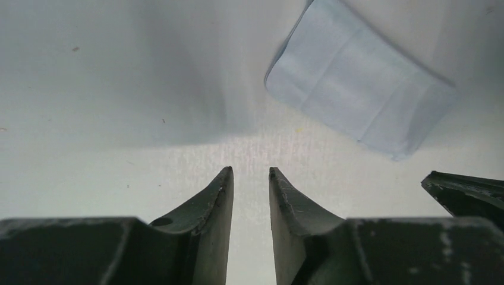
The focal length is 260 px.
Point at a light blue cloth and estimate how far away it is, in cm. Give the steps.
Location: (342, 76)
Endpoints: (328, 125), (389, 44)
Size in the image = √((389 − 328)² + (125 − 44)²) = 101 px
Real size ≈ 6.6 cm
Distance from the camera = focal length × real size / size in the image = 260 × 6.6 / 101 = 17.0 cm
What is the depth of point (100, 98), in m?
0.142
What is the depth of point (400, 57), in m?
0.173
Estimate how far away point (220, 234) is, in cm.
9.1
